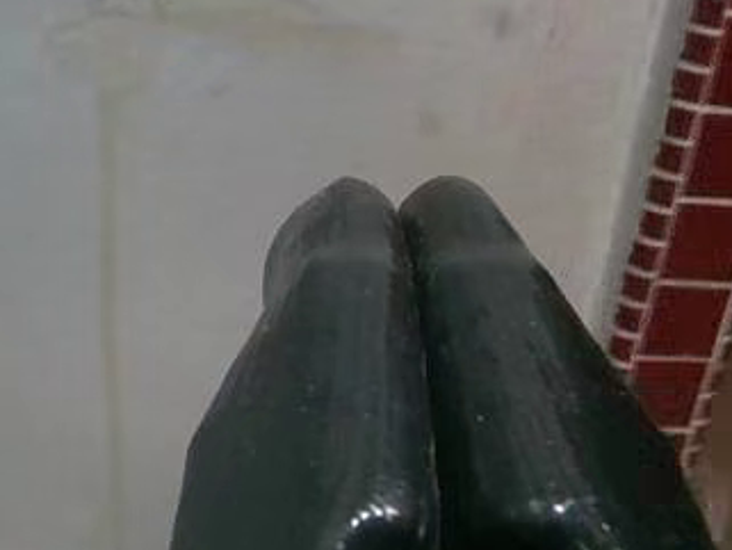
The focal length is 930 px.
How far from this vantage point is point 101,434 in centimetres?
57.2

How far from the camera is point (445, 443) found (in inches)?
2.58

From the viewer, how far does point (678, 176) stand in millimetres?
498

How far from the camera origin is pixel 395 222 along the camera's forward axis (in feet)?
0.292

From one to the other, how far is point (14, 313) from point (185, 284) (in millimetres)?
102

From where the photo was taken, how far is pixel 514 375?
0.067 metres

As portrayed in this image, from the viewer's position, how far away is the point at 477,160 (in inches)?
19.86

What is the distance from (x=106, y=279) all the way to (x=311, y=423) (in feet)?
1.583

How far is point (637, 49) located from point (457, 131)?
10.2 cm

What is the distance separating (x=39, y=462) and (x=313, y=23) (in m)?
0.323

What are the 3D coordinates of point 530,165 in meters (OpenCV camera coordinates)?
(0.089, -0.060, 0.508)

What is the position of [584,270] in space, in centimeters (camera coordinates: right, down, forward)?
(12.4, -0.4, 53.8)

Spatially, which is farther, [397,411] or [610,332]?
[610,332]

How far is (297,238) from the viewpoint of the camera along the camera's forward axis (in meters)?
0.083

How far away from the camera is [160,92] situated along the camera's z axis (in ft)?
1.551

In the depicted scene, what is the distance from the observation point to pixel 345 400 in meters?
0.063

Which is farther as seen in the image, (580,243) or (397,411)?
(580,243)

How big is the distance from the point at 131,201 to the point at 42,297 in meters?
0.082

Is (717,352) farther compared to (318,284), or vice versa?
(717,352)

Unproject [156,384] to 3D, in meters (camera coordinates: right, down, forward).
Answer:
(-0.126, 0.065, 0.557)

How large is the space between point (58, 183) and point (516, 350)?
46.4cm
